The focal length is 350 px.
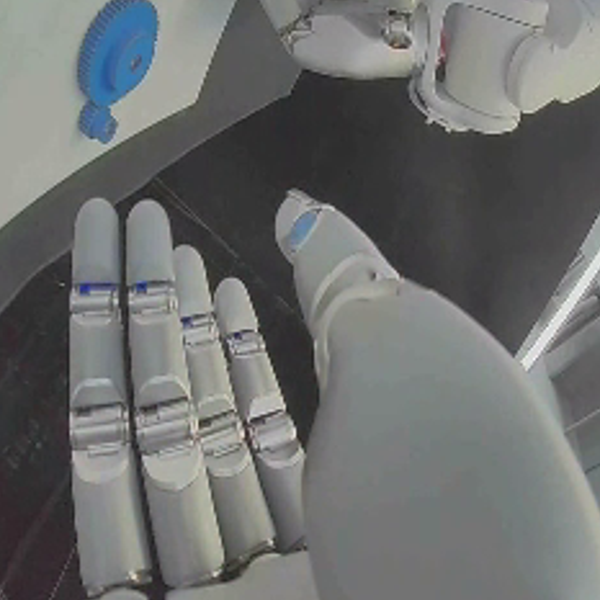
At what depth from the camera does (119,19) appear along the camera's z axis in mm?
166

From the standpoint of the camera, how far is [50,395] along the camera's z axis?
0.63 m

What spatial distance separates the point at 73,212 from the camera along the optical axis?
10.13 inches

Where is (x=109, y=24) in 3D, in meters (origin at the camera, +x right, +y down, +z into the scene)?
(-0.111, -0.127, 0.163)

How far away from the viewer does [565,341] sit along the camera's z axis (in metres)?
2.39

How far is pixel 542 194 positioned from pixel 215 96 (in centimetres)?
88.3

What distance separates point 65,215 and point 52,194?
0.03 meters

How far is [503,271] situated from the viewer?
0.95 meters

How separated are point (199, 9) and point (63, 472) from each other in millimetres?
692

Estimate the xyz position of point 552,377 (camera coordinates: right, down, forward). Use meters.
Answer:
(2.195, 0.510, 2.475)

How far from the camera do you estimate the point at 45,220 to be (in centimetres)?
22.4

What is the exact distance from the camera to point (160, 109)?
30.1cm

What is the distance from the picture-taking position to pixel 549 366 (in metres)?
2.47

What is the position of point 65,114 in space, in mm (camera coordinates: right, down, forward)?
(-150, -96, 185)

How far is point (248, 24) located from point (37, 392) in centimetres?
68.4

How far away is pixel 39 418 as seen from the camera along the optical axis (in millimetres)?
594
